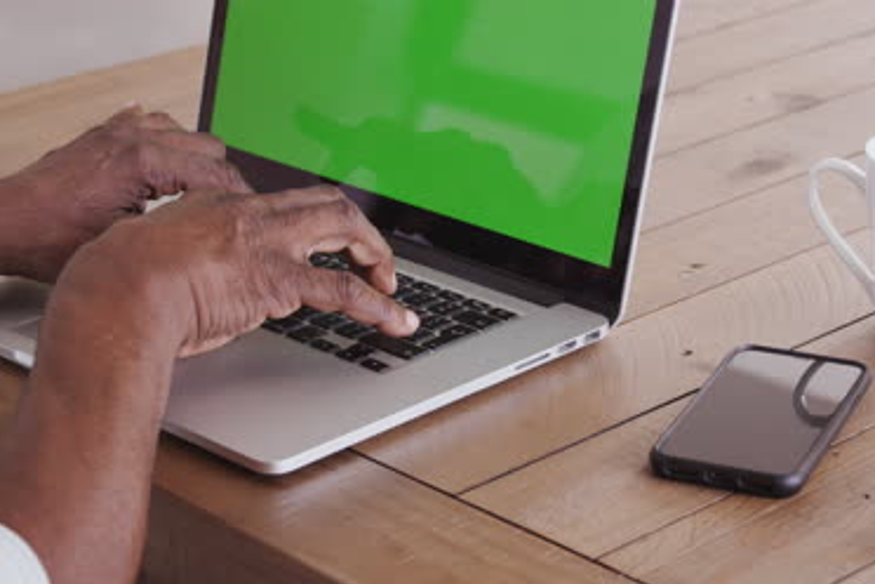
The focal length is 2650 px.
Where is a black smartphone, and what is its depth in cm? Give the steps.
Location: (760, 422)
Endpoints: (655, 472), (866, 370)
Apparent span = sqrt((866 - 655)^2 + (472 - 370)^2) = 234 px
Real span ≈ 14.0 cm
Depth = focal length * real span / apparent span = 2650 * 14.0 / 234 = 158.5 cm
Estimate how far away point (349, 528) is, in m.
1.510
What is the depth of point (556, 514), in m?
1.520
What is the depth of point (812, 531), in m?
1.491
